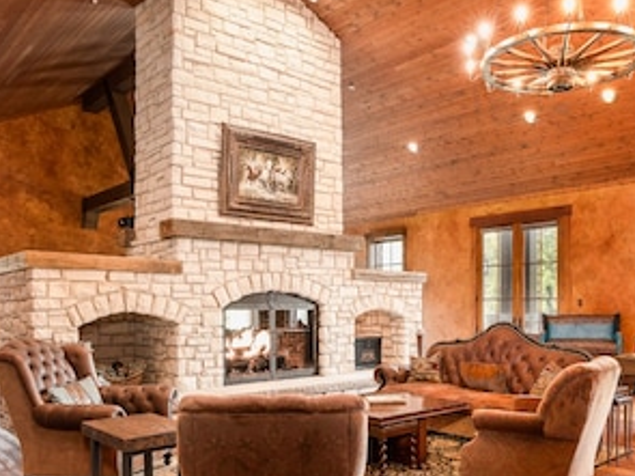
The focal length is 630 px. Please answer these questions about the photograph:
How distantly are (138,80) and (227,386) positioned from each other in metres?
3.42

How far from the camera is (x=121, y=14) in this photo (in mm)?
7300

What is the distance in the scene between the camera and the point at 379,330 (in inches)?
337

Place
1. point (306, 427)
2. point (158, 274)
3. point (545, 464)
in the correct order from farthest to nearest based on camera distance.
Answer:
1. point (158, 274)
2. point (545, 464)
3. point (306, 427)

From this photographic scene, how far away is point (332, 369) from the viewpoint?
7360 millimetres

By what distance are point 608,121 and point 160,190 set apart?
501cm

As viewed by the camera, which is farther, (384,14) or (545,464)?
(384,14)

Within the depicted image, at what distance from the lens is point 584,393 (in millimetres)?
3081

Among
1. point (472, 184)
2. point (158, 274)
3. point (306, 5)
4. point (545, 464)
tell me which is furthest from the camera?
point (472, 184)

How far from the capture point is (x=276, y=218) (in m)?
7.17

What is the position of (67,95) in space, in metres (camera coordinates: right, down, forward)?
(-3.78, -2.12, 10.61)

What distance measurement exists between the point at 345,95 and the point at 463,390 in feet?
15.5

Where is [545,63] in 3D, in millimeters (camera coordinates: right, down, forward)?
(1395, -1038, 3818)

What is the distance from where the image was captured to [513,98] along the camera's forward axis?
7368 millimetres

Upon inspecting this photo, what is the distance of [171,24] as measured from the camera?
6.64 m

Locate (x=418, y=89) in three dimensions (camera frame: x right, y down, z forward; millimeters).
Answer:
(1285, -1782, 7893)

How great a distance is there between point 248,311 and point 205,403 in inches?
184

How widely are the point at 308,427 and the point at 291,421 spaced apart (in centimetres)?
7

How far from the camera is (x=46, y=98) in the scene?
10.2 meters

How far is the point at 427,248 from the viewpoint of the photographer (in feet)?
34.9

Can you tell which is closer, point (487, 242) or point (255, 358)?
point (255, 358)

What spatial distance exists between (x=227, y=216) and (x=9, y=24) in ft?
8.10

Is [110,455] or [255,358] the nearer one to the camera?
[110,455]
